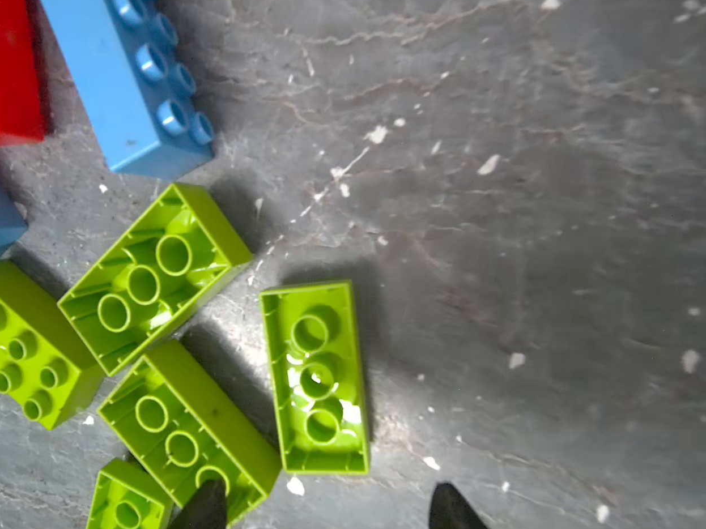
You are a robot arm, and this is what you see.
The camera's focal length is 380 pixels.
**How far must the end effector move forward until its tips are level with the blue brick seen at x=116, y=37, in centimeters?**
6.5 cm

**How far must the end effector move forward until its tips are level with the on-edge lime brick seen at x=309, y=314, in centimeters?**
5.0 cm

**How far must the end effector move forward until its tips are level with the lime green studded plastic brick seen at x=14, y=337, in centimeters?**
5.9 cm

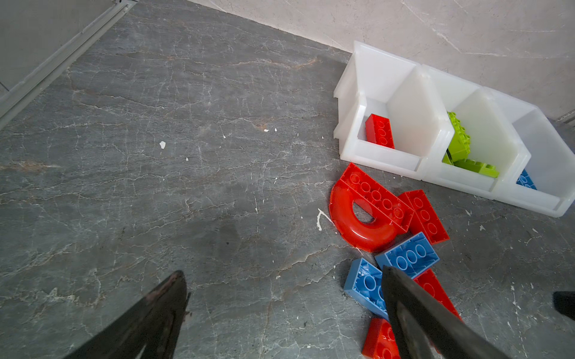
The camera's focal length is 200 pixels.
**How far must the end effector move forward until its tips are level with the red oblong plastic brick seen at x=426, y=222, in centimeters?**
13.9 cm

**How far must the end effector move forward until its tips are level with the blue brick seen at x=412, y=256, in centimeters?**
9.8 cm

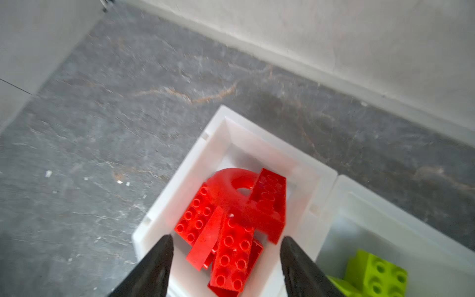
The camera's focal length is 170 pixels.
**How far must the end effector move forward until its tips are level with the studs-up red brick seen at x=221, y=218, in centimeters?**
6.8 cm

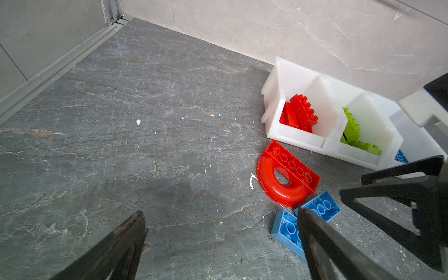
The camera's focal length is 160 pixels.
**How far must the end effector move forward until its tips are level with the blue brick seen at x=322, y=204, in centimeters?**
10.2 cm

